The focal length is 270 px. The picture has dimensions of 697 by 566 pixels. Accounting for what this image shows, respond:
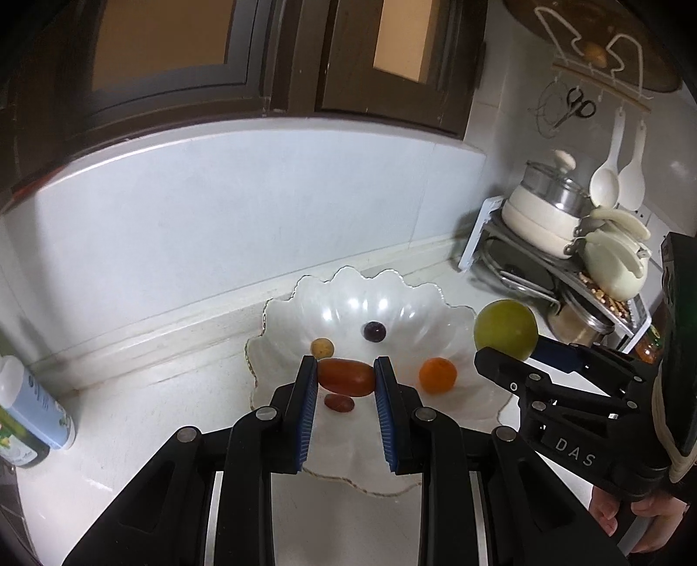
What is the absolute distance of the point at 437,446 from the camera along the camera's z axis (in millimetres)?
60

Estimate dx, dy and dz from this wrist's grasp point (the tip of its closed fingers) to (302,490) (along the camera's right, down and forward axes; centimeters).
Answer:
(-4.1, 15.0, 7.2)

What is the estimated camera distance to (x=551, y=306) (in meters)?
0.434

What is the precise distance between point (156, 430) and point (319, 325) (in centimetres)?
24.0

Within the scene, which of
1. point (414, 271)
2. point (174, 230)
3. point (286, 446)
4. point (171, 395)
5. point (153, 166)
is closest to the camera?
point (286, 446)

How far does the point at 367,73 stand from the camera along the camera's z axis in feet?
0.916

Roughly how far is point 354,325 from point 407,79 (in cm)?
39.5

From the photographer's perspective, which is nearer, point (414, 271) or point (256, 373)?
point (256, 373)

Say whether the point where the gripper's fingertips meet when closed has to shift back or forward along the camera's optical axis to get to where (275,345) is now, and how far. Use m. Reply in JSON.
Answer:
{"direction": "forward", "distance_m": 0.146}

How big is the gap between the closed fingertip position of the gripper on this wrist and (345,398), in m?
0.153

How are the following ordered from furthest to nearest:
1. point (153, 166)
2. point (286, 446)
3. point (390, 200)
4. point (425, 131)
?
point (425, 131)
point (390, 200)
point (153, 166)
point (286, 446)

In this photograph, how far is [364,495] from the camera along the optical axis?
0.674 feet

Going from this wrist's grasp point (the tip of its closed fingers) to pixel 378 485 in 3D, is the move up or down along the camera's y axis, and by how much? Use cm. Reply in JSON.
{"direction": "down", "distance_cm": 11.2}

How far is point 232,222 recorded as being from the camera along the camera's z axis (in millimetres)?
258

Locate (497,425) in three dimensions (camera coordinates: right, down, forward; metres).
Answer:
(0.149, 0.128, 0.211)

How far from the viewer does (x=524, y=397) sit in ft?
0.337

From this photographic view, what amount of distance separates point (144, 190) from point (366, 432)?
320 mm

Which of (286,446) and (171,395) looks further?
(171,395)

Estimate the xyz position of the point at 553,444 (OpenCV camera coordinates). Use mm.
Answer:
(84, 61, 71)

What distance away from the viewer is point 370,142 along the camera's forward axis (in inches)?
11.39

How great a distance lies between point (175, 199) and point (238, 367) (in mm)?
204

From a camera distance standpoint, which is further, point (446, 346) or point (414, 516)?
point (446, 346)

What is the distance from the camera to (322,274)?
15.15 inches

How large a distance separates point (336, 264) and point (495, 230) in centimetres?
29.8

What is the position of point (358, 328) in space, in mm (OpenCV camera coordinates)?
(17, 45, 356)

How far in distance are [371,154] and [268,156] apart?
0.136m

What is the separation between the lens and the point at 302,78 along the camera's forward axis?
0.802 feet
